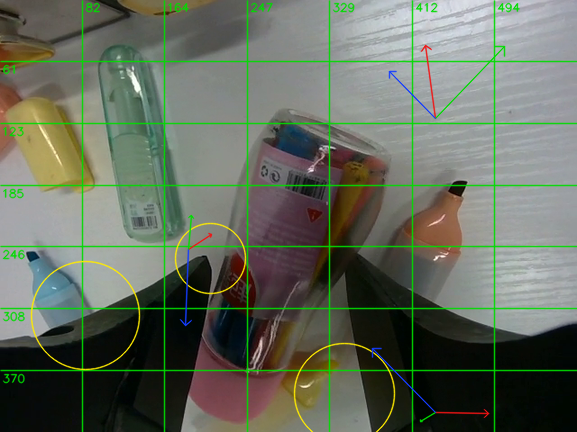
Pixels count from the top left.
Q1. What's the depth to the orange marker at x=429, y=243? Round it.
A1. 0.14 metres

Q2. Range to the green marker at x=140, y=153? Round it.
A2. 0.16 metres

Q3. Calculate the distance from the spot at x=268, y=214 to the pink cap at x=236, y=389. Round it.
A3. 0.07 metres

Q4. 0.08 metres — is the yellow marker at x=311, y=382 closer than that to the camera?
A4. no

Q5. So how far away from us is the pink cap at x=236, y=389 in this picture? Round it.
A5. 0.13 metres

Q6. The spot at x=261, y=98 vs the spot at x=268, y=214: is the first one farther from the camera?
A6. yes

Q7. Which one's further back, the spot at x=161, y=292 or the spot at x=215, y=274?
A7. the spot at x=215, y=274

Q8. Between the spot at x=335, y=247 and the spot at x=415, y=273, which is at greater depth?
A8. the spot at x=415, y=273

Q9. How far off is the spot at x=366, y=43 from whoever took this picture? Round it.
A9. 0.14 metres

